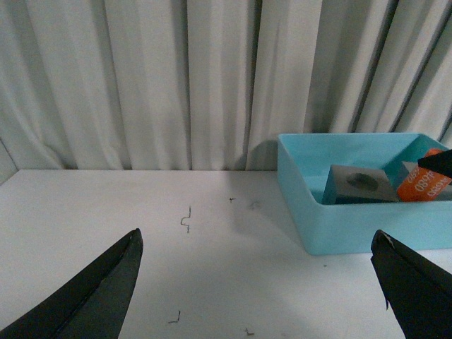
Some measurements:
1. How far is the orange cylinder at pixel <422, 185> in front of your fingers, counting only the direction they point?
25.9 centimeters
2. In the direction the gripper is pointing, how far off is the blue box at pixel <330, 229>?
22.7 centimeters
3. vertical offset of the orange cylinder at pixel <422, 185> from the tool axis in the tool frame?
14.4 centimeters down
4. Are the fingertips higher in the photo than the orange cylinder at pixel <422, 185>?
no
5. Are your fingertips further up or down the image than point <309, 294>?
up
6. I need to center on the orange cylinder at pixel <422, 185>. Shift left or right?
right
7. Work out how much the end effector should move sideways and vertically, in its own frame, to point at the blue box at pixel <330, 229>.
13.9 centimeters to the right, 19.7 centimeters down
